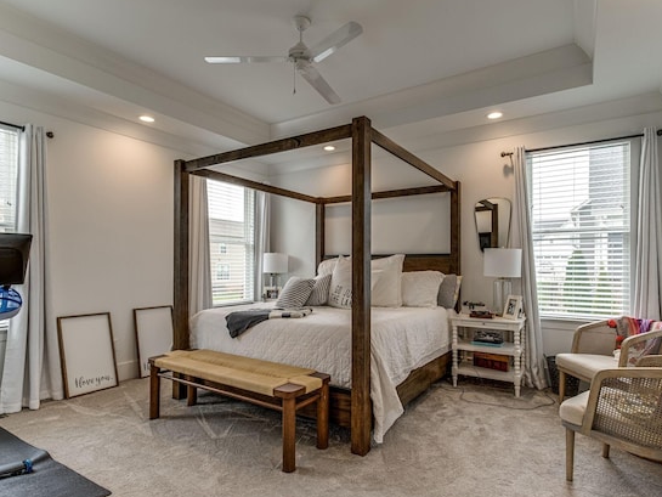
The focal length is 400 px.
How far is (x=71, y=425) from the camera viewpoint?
2.95 metres

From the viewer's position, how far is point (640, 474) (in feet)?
6.98

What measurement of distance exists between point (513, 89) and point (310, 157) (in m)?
2.74

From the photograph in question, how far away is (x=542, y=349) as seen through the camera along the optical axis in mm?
3780

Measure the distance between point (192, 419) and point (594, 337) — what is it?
337 centimetres

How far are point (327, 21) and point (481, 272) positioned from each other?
2848 mm

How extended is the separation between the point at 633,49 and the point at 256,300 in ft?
15.9

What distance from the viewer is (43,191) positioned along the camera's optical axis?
351 cm

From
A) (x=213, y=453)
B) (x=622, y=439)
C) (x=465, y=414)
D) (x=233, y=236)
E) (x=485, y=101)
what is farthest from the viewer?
(x=233, y=236)

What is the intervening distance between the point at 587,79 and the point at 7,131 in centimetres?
483

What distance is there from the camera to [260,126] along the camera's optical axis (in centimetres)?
505

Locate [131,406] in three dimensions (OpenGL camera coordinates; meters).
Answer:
(-1.63, -1.30, -3.33)

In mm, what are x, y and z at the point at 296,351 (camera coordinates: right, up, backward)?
(-237, -732, -2812)

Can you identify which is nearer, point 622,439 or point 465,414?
point 622,439

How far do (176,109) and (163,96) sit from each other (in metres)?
0.17

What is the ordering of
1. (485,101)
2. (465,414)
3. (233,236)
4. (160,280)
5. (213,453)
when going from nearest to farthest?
(213,453) → (465,414) → (485,101) → (160,280) → (233,236)

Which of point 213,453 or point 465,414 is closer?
point 213,453

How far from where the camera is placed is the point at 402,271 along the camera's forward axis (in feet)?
14.9

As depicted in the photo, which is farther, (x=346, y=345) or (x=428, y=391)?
(x=428, y=391)

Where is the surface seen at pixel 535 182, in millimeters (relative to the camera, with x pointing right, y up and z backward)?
(2089, 669, -3948)

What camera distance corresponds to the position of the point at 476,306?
4.09 metres

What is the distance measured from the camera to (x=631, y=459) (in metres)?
2.29

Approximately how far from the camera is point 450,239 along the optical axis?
4.38m
